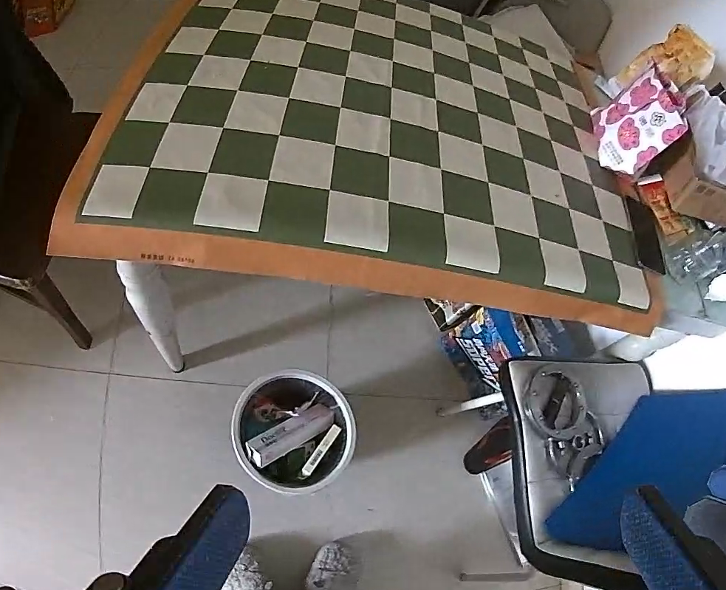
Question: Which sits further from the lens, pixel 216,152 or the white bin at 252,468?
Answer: The white bin at 252,468.

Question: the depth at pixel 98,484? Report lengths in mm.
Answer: 923 mm.

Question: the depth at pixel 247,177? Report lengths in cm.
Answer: 52.1 cm.

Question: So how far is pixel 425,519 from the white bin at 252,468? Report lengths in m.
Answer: 0.550 m.

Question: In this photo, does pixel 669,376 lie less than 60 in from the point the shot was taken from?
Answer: Yes.

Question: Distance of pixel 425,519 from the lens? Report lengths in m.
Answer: 1.100 m.

